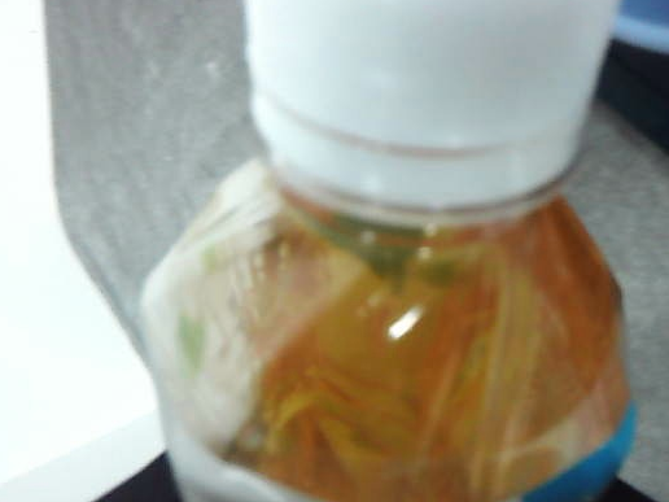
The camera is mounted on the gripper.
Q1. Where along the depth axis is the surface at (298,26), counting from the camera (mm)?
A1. 292

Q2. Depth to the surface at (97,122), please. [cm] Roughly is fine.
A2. 56

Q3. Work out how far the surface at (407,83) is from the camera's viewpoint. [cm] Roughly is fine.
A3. 28

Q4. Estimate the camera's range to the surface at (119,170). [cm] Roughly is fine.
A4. 56

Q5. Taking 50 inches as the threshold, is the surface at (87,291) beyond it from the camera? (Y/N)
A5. N

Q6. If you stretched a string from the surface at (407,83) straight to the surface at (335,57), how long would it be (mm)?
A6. 38

